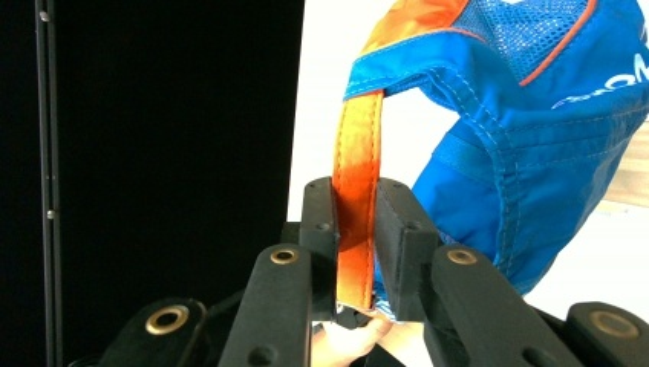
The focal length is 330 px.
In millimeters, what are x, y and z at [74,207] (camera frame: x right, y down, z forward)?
(-750, 72, 992)

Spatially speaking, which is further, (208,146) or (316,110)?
(208,146)

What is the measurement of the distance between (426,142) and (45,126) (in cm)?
104.9

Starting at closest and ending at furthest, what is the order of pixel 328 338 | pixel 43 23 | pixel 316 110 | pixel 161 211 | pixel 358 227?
pixel 358 227
pixel 328 338
pixel 316 110
pixel 43 23
pixel 161 211

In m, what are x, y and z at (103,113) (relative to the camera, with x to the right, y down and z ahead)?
(-0.657, -0.206, 0.983)

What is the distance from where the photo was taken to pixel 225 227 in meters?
1.273

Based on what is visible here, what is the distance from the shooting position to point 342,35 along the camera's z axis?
0.507m

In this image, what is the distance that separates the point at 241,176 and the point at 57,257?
61.2 centimetres

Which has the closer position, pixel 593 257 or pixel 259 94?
pixel 593 257

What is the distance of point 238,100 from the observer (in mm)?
1184

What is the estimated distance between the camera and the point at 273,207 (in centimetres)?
136.4

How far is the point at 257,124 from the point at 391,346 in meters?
0.980

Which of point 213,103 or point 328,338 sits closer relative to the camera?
point 328,338

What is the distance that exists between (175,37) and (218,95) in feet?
0.703

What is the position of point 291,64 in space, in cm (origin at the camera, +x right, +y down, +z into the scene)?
(-12.3, -44.9, 126.1)

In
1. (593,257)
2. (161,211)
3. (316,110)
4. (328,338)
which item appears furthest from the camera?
(161,211)

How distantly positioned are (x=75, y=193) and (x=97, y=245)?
0.179 meters

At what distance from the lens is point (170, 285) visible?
1.208 meters

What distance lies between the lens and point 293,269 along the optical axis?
0.067 m

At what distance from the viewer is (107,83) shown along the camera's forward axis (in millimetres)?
974

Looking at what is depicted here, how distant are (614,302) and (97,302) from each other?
1.314 metres

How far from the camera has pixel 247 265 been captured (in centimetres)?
136.3

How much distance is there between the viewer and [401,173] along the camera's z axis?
41.5 centimetres
